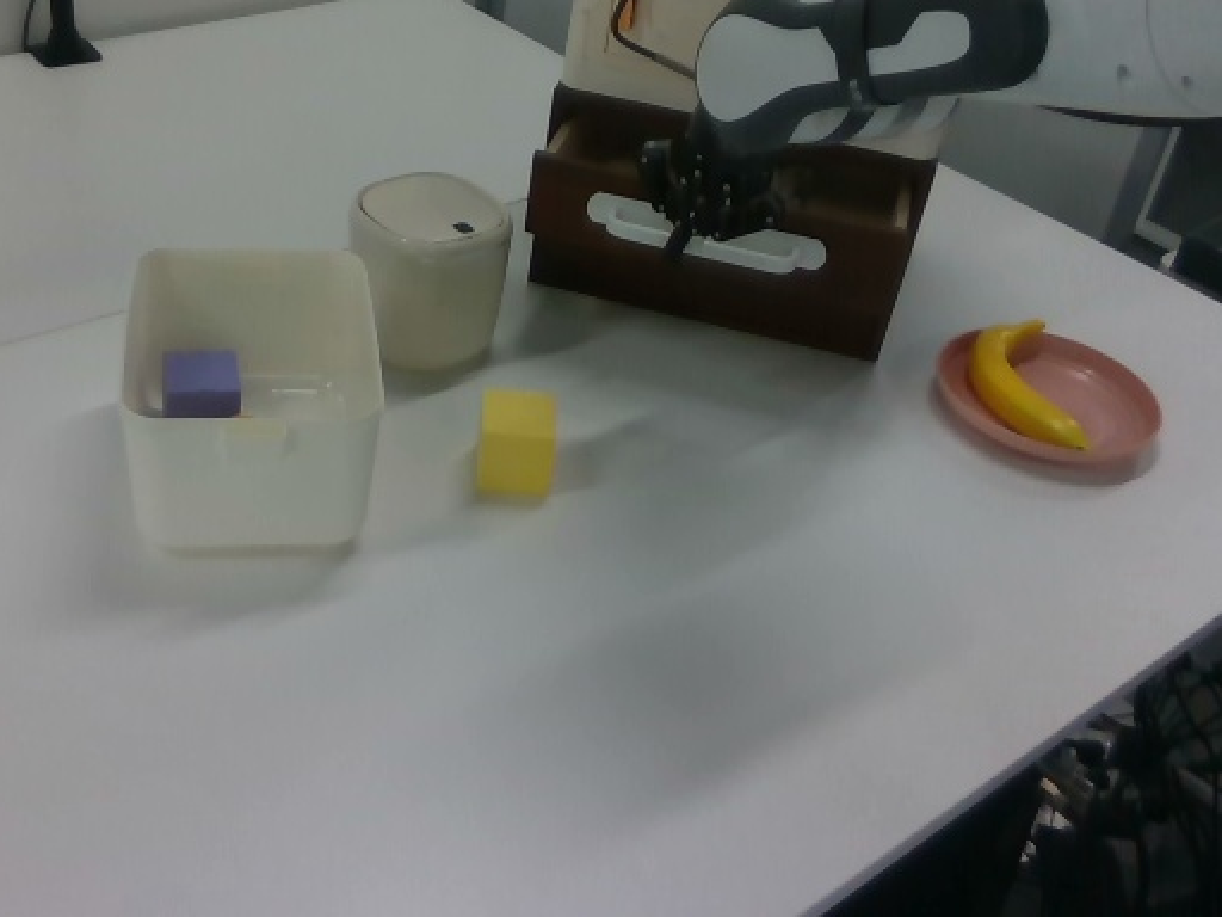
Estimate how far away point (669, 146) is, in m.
1.141
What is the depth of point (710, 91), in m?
0.914
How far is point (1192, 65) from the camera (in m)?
0.691
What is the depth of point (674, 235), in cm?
118.8
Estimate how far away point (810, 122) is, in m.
0.894
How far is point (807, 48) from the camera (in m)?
0.849
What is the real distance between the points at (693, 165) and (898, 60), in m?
0.340
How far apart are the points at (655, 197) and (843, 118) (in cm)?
27.5
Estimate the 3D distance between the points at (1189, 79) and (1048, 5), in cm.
7.8
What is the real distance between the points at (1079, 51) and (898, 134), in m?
0.220
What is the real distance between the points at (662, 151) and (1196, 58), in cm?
49.7
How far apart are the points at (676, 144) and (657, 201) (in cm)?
5.8
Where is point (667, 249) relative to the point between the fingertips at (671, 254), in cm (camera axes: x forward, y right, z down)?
-1.5, -0.6, -0.3
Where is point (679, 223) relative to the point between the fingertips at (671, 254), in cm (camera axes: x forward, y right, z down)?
-4.1, 0.0, -2.3
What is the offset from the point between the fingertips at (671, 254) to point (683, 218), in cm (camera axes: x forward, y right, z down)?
-4.4, 0.3, -2.6
